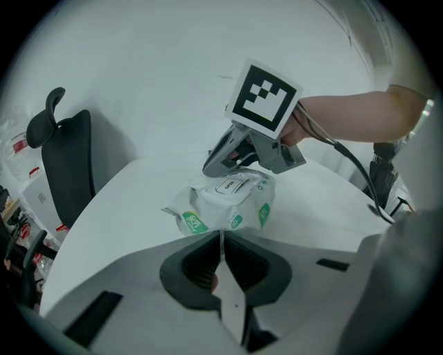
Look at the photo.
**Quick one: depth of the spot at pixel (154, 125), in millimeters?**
The depth is 359mm.

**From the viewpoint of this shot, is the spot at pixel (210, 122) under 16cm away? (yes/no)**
no

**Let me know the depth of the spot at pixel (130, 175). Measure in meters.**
0.276m.

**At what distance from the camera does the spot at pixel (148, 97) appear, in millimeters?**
296mm or so.

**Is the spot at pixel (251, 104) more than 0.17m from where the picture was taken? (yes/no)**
no

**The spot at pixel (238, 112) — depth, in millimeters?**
About 106mm from the camera.

